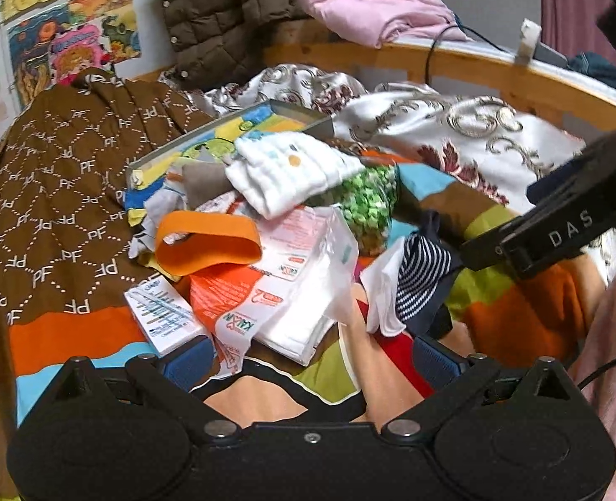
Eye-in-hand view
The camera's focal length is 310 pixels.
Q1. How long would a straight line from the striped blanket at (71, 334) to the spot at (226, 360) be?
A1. ~6.9 inches.

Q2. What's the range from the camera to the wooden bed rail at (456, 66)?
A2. ~17.8 inches.

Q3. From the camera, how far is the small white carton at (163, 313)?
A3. ~10.9 inches.

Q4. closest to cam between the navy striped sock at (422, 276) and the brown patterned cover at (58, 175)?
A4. The navy striped sock.

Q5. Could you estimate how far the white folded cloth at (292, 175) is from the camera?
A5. ~11.8 inches.

